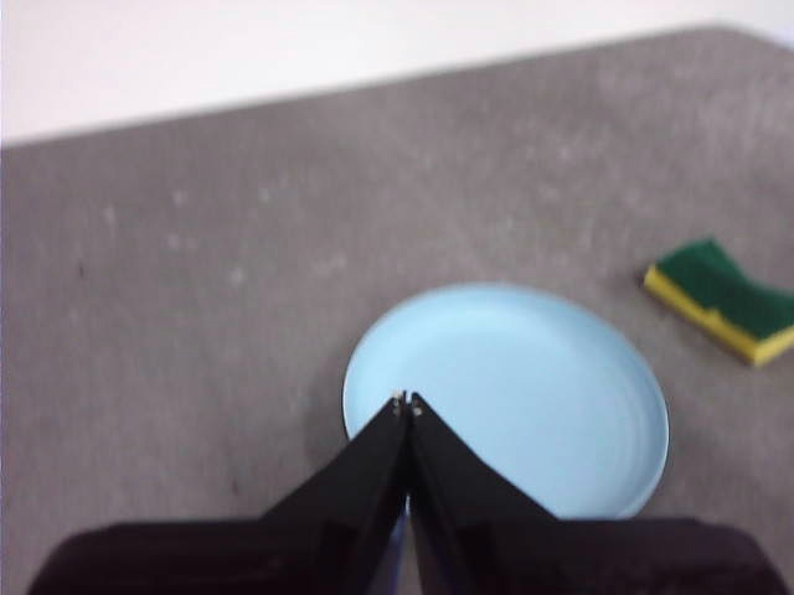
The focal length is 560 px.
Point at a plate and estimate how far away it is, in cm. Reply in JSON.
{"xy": [541, 387], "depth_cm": 39.0}
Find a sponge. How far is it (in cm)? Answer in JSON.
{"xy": [696, 279], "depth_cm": 44.3}
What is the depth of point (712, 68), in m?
0.841
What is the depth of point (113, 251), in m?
0.500
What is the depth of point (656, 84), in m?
0.794
